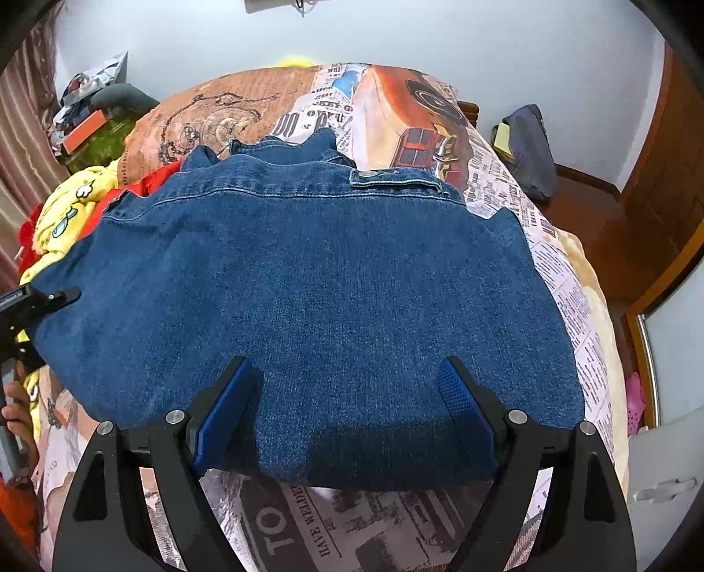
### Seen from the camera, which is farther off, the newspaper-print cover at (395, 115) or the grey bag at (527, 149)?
The grey bag.

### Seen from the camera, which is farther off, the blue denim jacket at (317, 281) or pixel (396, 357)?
The blue denim jacket at (317, 281).

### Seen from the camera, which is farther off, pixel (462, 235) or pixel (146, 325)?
Pixel (462, 235).

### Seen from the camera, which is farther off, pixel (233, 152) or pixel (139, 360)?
Pixel (233, 152).

